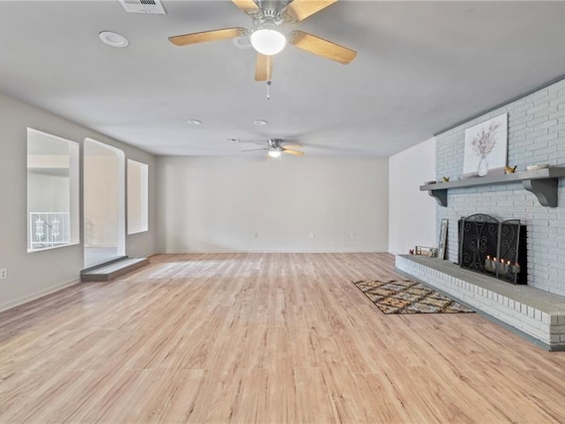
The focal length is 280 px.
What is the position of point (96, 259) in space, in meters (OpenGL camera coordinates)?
(-3.91, -1.00, -6.10)

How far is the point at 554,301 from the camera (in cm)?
280

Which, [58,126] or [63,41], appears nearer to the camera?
[63,41]

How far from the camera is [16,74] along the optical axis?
116 inches

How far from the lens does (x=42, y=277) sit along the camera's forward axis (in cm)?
408

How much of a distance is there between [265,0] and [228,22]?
0.54 m

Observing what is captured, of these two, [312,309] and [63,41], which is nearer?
[63,41]

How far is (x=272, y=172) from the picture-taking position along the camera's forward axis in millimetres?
7852

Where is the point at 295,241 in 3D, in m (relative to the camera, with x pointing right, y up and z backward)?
(0.38, -0.81, -7.89)

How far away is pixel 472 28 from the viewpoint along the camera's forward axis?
213cm

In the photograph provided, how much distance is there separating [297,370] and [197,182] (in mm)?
6505

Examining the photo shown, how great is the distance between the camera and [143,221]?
24.7ft

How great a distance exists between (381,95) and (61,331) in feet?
14.3

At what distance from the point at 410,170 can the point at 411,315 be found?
14.0 feet

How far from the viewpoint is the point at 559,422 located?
1.63 m

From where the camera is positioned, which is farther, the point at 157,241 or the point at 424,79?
the point at 157,241

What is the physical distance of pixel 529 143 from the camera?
3.38 metres

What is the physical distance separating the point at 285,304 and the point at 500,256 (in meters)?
2.88

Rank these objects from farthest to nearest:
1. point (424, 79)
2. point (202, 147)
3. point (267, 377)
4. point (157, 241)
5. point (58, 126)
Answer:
1. point (157, 241)
2. point (202, 147)
3. point (58, 126)
4. point (424, 79)
5. point (267, 377)

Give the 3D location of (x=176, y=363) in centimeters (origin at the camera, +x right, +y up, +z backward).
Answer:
(-84, -121, -230)

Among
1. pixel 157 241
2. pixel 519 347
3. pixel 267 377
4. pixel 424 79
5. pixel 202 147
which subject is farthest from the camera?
pixel 157 241

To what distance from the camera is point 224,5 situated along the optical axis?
196cm

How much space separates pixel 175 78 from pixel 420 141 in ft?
16.5
